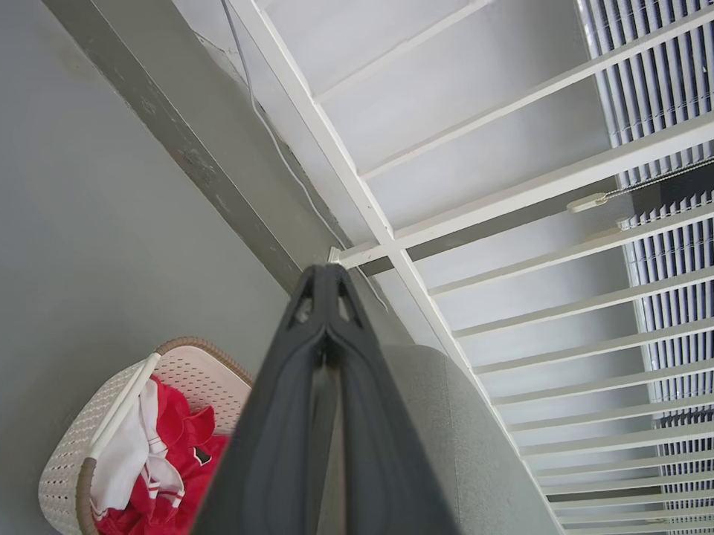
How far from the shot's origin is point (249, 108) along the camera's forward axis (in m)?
0.829

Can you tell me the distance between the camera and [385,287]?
1233mm

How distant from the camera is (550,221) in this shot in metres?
1.085

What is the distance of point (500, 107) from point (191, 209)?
61.2 centimetres

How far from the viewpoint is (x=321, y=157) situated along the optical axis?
0.999m

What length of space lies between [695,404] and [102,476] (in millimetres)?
1527

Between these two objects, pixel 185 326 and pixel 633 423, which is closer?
pixel 185 326

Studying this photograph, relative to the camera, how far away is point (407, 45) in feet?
2.049

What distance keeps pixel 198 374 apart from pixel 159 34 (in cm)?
61.8

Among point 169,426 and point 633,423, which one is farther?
point 633,423

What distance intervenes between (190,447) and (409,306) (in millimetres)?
920

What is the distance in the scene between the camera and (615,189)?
34.79 inches

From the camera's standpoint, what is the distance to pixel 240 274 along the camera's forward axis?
2.393ft

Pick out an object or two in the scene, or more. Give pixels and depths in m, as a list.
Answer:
- basket (81, 446): 0.297 m

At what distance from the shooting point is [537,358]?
115.6 cm

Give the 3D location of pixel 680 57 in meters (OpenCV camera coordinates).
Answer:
(0.583, -0.379, 0.680)

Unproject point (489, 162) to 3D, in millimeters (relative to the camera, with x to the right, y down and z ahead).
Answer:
(355, -287, 1025)

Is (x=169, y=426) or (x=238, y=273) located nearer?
(x=169, y=426)
